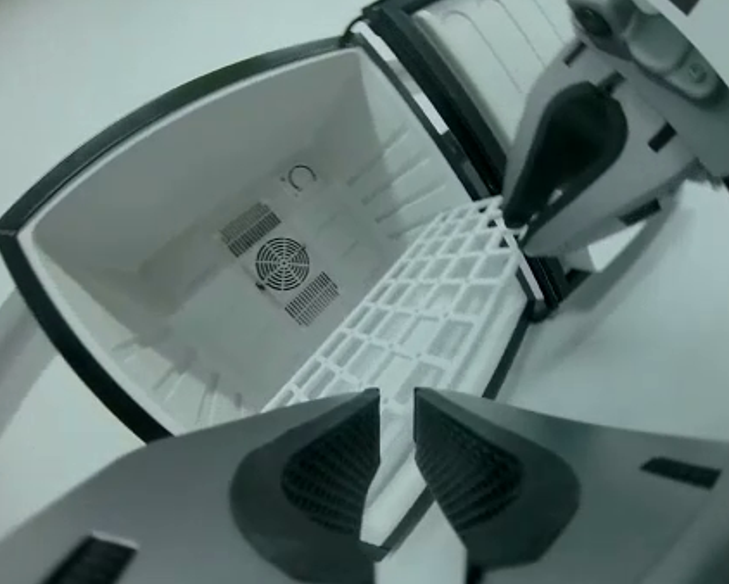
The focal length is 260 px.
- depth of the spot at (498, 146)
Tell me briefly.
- Maybe 24.1 centimeters.
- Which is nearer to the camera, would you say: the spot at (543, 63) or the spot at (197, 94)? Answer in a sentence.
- The spot at (197, 94) is in front.
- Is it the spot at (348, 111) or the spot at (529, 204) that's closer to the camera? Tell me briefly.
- Going with the spot at (529, 204).
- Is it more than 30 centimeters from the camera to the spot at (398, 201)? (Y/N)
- Y
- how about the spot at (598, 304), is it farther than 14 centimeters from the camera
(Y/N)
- Y
